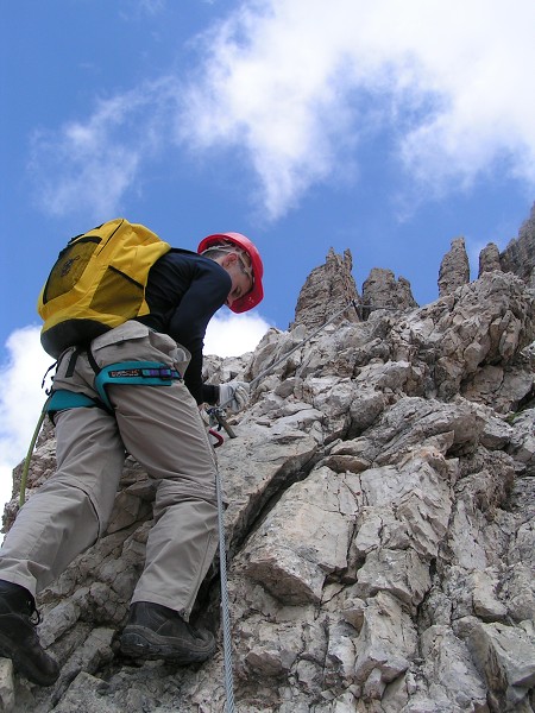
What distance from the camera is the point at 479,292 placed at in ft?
47.1

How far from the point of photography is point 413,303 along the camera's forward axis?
143 feet

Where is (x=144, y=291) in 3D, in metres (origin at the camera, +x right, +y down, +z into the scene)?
(-1.26, -0.66, 6.16)

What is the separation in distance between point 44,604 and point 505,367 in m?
10.6

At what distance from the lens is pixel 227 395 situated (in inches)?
312

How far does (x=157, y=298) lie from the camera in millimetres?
6336

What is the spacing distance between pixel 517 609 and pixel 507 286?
10.2 meters

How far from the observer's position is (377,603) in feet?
17.7

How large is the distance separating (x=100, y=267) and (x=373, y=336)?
875 cm

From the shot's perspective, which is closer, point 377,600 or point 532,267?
point 377,600

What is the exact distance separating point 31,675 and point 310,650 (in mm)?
2222

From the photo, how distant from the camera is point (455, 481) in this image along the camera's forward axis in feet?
25.1

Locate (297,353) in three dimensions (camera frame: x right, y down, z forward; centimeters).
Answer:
(73, -7, 1450)

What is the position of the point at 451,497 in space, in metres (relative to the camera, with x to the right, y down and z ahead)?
(2.19, 1.68, 7.21)

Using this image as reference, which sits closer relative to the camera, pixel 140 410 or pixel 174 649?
pixel 174 649

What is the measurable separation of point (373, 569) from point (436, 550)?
78 centimetres

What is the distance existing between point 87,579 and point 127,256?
332 centimetres

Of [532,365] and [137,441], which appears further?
[532,365]

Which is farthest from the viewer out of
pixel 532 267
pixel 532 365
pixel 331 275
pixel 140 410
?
pixel 532 267

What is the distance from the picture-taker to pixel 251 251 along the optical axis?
26.4 feet

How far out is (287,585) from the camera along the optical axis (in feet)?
18.7

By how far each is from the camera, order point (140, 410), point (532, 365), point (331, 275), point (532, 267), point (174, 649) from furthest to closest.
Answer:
1. point (532, 267)
2. point (331, 275)
3. point (532, 365)
4. point (140, 410)
5. point (174, 649)

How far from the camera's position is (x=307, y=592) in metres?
5.62
